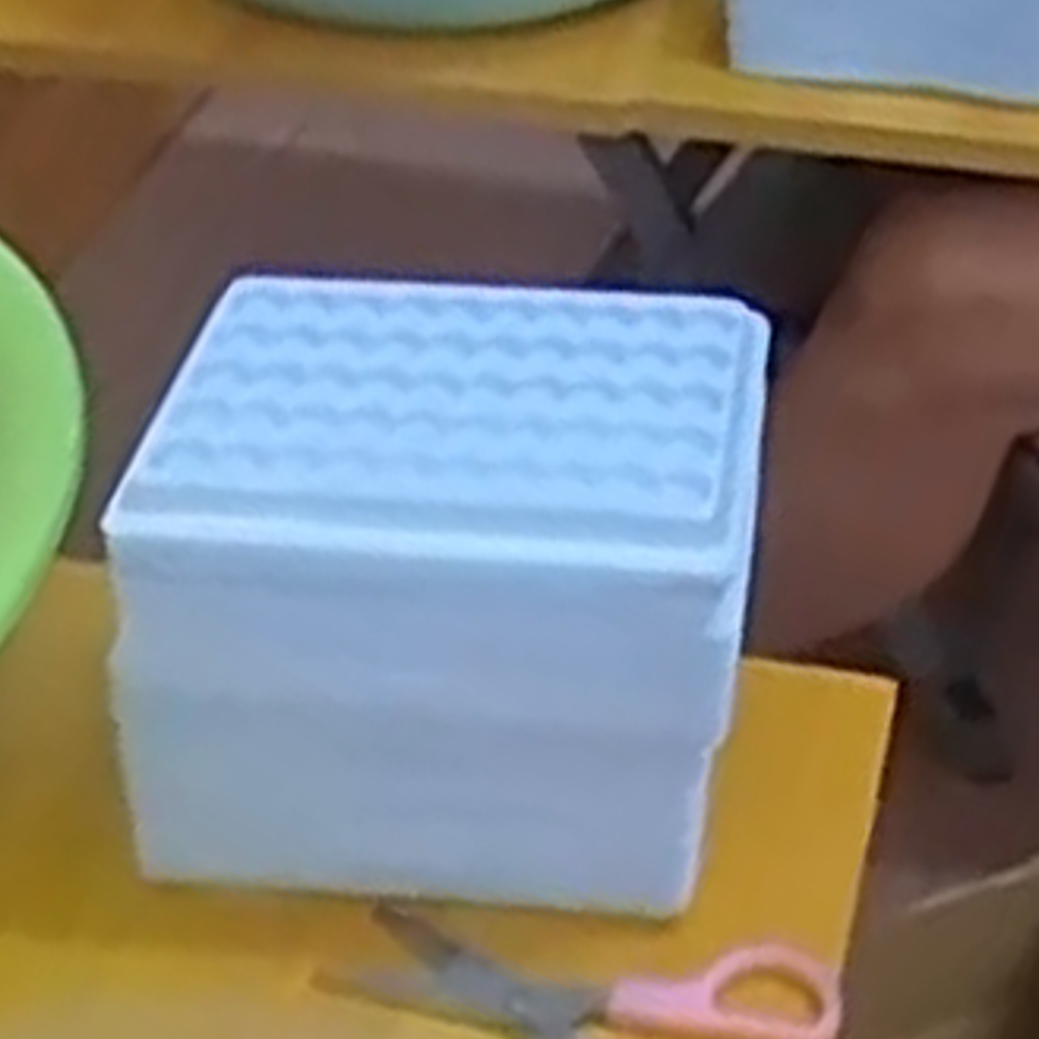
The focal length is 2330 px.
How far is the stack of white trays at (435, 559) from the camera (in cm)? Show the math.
Opposite edges: (103, 542), (755, 542)
Physical size ≈ 15.1 cm
Size in the image = 755 - 103 = 652 px
Distance = focal length * physical size / size in the image = 2330 * 15.1 / 652 = 54.0 cm
